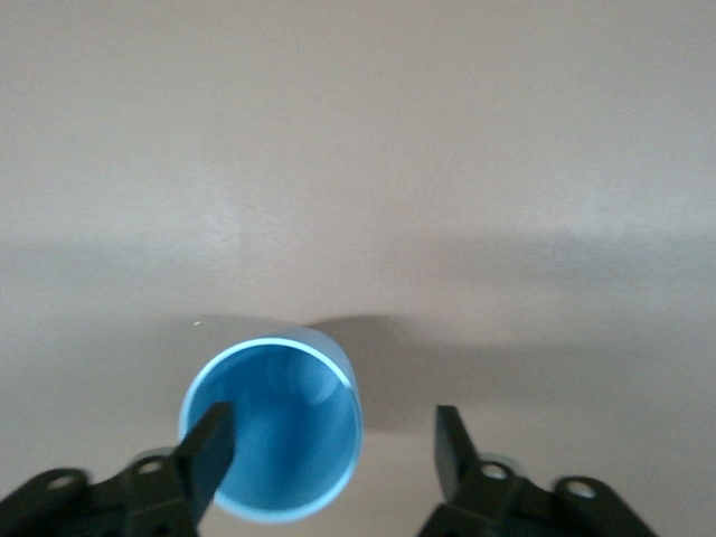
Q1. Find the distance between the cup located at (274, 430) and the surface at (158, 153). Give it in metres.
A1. About 0.192 m

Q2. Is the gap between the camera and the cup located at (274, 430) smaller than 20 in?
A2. Yes

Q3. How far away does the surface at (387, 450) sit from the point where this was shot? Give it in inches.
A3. About 11.5 in

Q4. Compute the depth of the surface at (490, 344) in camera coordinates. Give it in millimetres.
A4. About 283 mm

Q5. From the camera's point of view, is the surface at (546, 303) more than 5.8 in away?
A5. Yes

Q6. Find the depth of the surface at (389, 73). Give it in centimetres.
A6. About 27.3 cm

